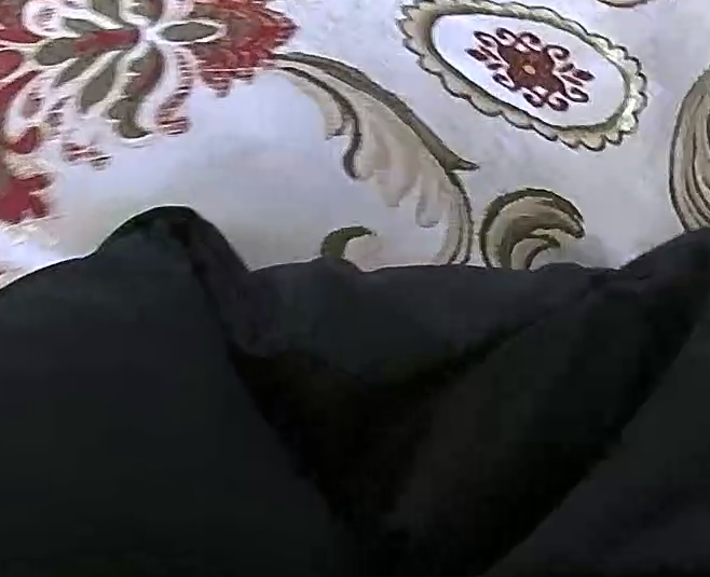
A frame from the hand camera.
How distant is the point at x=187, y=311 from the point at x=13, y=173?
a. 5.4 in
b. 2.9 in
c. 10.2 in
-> b. 2.9 in
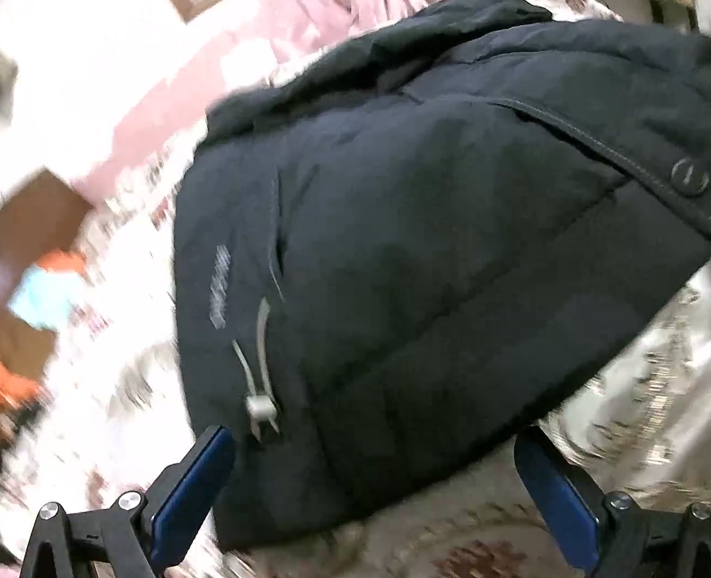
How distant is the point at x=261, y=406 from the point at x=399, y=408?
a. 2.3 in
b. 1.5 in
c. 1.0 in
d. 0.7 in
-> a. 2.3 in
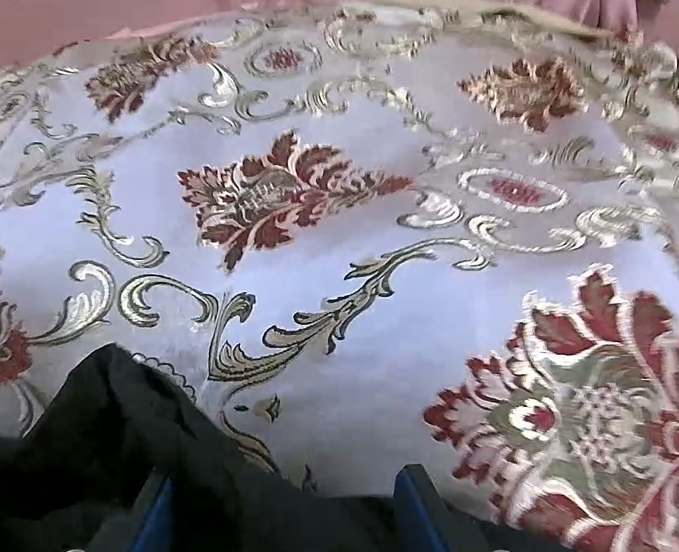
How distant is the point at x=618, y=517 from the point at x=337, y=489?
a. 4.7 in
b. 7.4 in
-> a. 4.7 in
